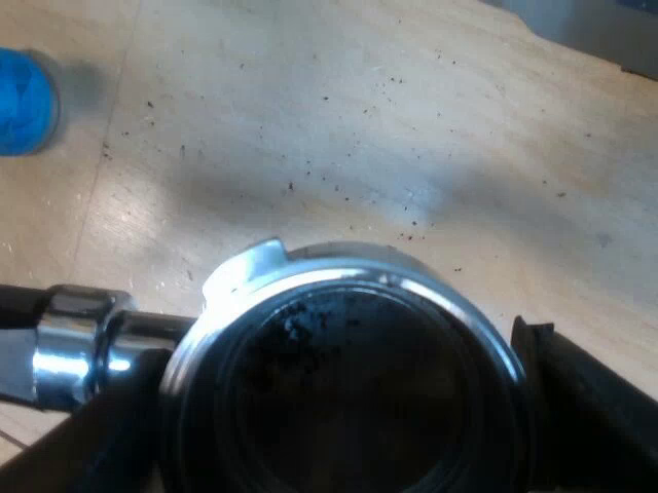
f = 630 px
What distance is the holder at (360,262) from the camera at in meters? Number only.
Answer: 0.103
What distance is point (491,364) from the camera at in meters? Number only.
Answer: 0.103
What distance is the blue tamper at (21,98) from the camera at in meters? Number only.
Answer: 0.291
